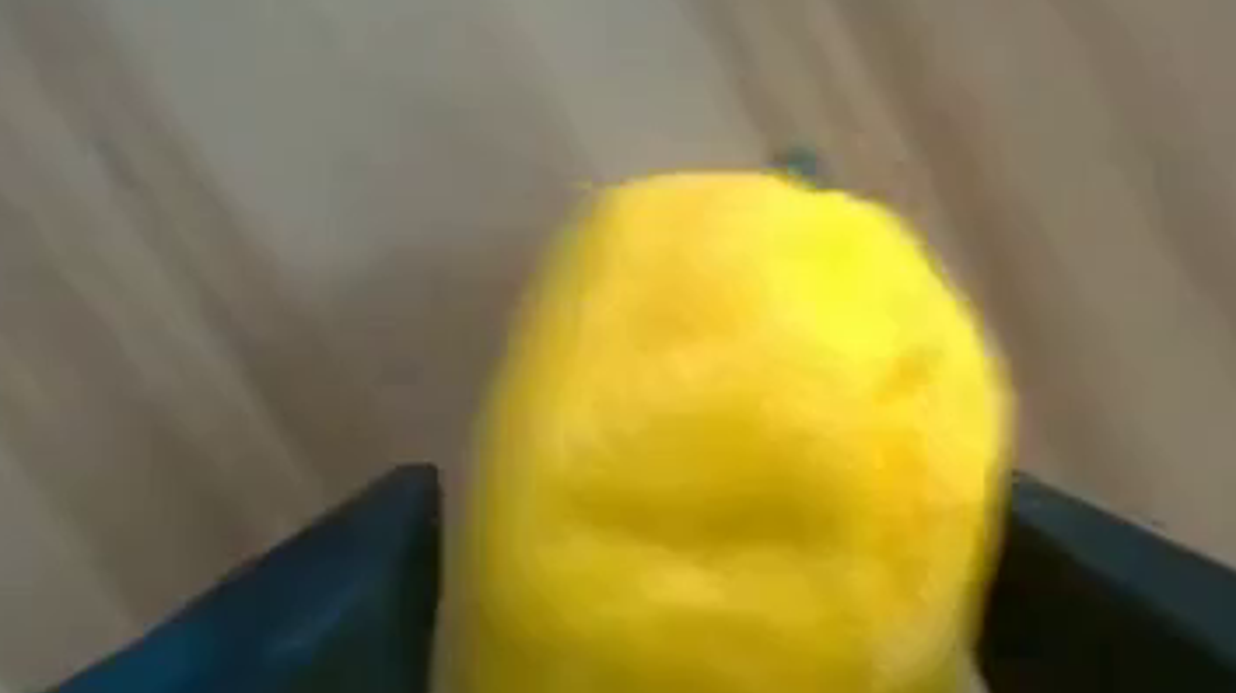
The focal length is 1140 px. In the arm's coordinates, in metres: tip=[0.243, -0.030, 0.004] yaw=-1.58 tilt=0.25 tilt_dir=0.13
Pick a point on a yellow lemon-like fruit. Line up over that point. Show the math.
Yellow lemon-like fruit: pixel (733, 600)
Spot straight below the gripper: (723, 512)
Offset right in the image ≈ -0.001 m
Offset up in the image ≈ 0.001 m
Image right, in the arm's axes = (cos(yaw), sin(yaw)) = (cos(-1.58), sin(-1.58)) = (-0.009, -1.000)
Image up, in the arm's axes = (-sin(yaw), cos(yaw)) = (1.000, -0.009)
Move = offset right × image right + offset up × image up = -0.001 × (-0.009, -1.000) + 0.001 × (1.000, -0.009) = (0.001, 0.001) m
Target = tip + move = (0.243, -0.030) + (0.001, 0.001) = (0.244, -0.029) m
Length of the move = √(0.001² + 0.001²) = 0.001 m
Already lined up (within 0.02 m)? 0.001 < 0.02, so yes
